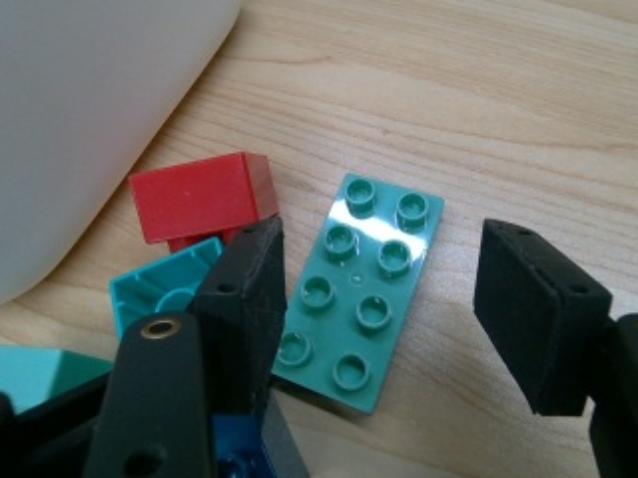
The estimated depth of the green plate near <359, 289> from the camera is 11.8 cm.
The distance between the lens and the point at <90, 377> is 10.7 cm.
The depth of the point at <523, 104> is 14.4 cm.
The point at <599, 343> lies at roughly 6.7 cm from the camera.
